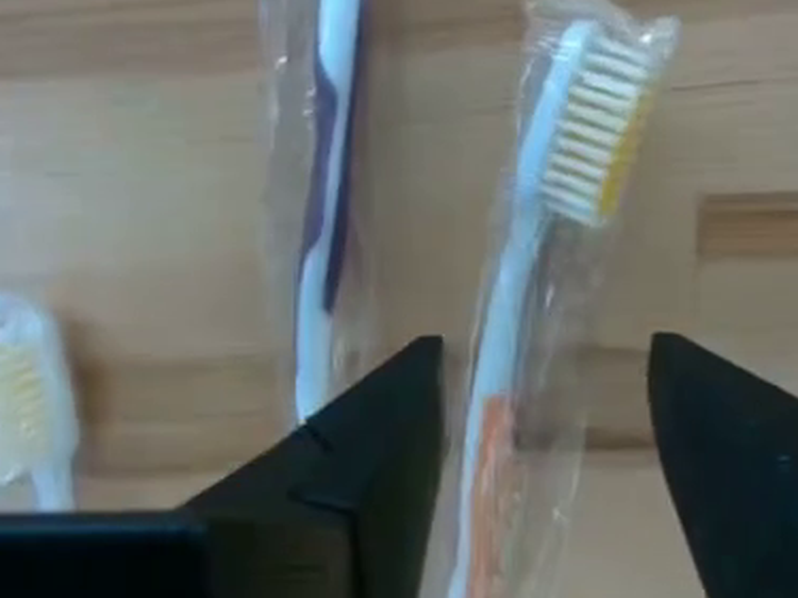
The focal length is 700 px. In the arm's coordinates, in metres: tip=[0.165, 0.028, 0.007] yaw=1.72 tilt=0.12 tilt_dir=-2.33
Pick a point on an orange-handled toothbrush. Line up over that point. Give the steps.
Orange-handled toothbrush: pixel (516, 299)
Spot straight below the gripper: (562, 331)
Offset right in the image ~ -0.009 m
Offset up in the image ~ 0.006 m
Image right, in the arm's axes = (cos(yaw), sin(yaw)) = (cos(1.72), sin(1.72)) = (-0.149, 0.989)
Image up, in the arm's axes = (-sin(yaw), cos(yaw)) = (-0.989, -0.149)
Move = offset right * image right + offset up * image up = -0.009 * (-0.149, 0.989) + 0.006 * (-0.989, -0.149) = (-0.005, -0.010) m
Target = tip + move = (0.165, 0.028) + (-0.005, -0.010) = (0.160, 0.018) m
Length of the move = sqrt((-0.005)**2 + (-0.010)**2) = 0.011 m
Lined up already (within 0.02 m)? 0.011 < 0.02, so yes
